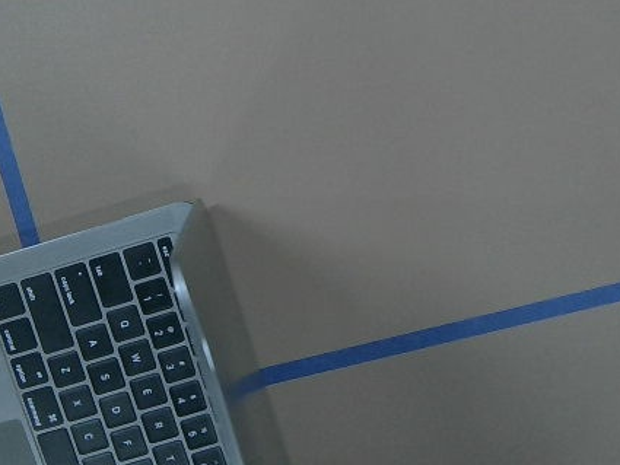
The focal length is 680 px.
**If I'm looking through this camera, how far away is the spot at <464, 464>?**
About 35.9 cm.

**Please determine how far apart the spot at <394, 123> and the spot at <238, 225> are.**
About 9.4 cm.

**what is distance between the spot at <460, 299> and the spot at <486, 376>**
About 4.3 cm.

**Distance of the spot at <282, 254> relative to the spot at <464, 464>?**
About 14.5 cm.

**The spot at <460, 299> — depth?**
About 34.4 cm.

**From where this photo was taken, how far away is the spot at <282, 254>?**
About 34.6 cm.

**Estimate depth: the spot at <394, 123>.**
About 33.1 cm.

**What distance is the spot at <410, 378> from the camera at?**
About 35.3 cm.

